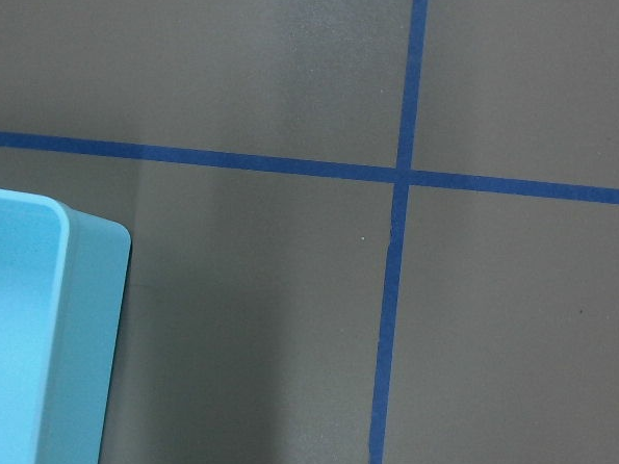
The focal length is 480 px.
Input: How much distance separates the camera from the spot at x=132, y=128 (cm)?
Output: 32.6 centimeters
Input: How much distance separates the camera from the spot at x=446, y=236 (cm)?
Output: 32.2 centimeters
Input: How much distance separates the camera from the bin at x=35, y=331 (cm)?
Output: 32.0 centimeters
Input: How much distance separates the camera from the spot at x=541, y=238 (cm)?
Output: 32.1 centimeters
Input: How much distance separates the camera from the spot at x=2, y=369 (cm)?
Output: 32.0 centimeters
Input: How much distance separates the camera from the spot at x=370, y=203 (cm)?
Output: 32.3 centimeters
